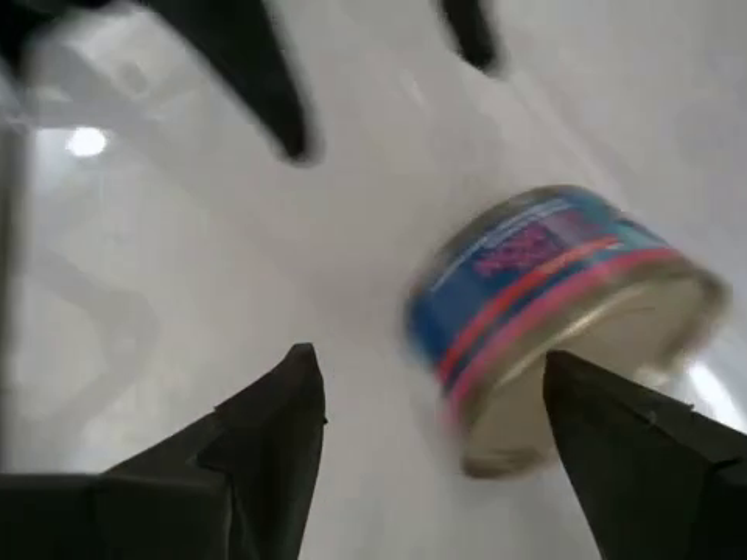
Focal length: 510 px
<question>is the can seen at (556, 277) left of the jaws
True or false?</question>
<answer>False</answer>
<question>How far is it, along the gripper's heading, from the fingertips to the can? Answer in a sentence.</question>
<answer>Only counting the approach direction, the can is forward of the fingertip plane by 15 mm.</answer>
